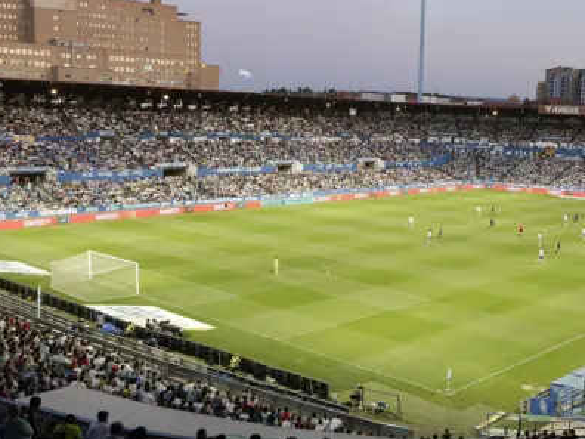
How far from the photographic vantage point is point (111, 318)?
30.7 m

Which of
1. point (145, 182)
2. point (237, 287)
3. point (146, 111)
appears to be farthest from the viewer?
point (146, 111)

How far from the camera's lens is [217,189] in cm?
6534

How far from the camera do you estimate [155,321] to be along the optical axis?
30.1m

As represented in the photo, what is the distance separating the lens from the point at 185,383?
23.6 meters

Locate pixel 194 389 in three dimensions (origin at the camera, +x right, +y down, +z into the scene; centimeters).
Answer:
(-252, 448, 2175)

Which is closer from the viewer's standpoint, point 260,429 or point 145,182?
point 260,429

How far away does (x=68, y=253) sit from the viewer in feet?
149

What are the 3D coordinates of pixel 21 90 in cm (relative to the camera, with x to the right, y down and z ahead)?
(-2237, -1072, 7224)

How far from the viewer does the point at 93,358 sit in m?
23.3

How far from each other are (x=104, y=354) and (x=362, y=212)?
1560 inches

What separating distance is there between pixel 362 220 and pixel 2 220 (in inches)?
915

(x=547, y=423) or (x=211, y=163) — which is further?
(x=211, y=163)

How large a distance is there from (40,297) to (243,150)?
4574cm

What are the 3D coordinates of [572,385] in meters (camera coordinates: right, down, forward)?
(7.58, 4.49, 21.05)

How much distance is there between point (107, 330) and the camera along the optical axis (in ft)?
97.5

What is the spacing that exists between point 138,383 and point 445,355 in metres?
11.5

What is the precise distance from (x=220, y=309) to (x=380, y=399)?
11150 millimetres

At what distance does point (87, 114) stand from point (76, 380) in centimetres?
5839

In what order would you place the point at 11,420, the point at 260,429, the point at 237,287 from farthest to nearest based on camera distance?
the point at 237,287, the point at 260,429, the point at 11,420

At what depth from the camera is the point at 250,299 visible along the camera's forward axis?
35671 mm

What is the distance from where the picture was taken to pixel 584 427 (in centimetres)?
1964

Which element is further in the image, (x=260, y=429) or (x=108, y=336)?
(x=108, y=336)
